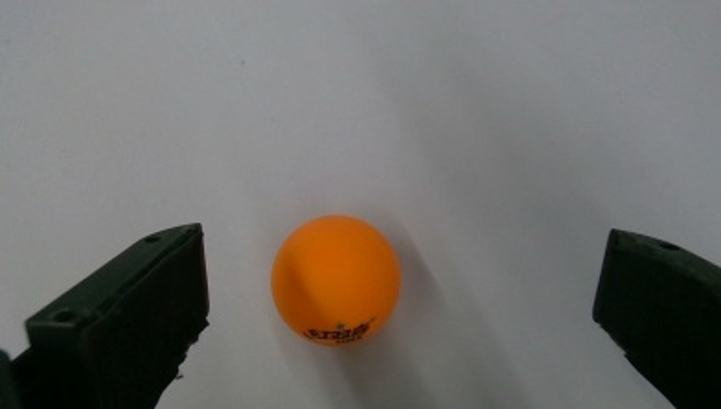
Operator: How much further away from here is the surface at (354, 78) than the orange ball at (337, 280)? Reply in plain English.
Robot: Seen from the camera, the surface at (354, 78) lies further off than the orange ball at (337, 280) by about 2.3 inches.
Operator: How far would I have to move to get from the orange ball at (337, 280) to the surface at (87, 249) in a straight line? Reply in plain English.
Robot: Measured in 3D, the distance from the orange ball at (337, 280) to the surface at (87, 249) is 4.1 inches.
Operator: Depth reading at the surface at (300, 46)? Reply in plain English.
Robot: The camera sees the surface at (300, 46) at a depth of 6.8 inches.
Operator: Estimate, in the real 3D scene, the distance from the surface at (300, 46) to the surface at (54, 207). Reply in plain English.
Robot: distance from the surface at (300, 46) to the surface at (54, 207) is roughly 4.6 inches
Operator: Distance of the surface at (300, 43) from the lens? Reply in plain English.
Robot: The z-distance from the camera to the surface at (300, 43) is 6.8 inches.
Operator: What distance separates the surface at (291, 218) from the camera? Reply in plain English.
Robot: Along the camera's viewing axis, the surface at (291, 218) is 6.0 inches out.
